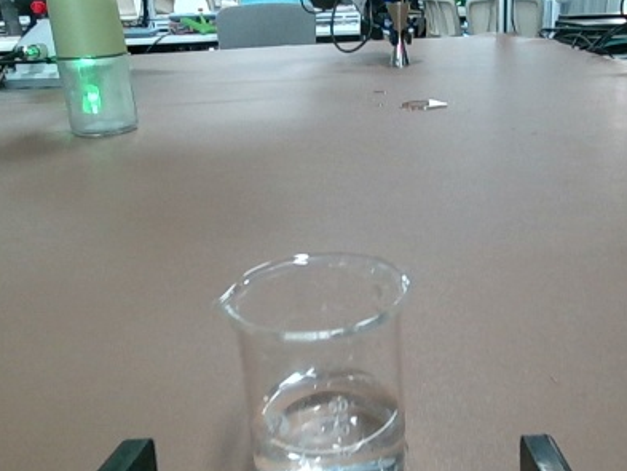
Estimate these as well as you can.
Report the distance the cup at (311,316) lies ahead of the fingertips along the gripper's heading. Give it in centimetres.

Approximately 2.6 cm

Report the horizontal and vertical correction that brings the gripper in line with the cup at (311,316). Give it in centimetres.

1.0 cm left, 2.8 cm up

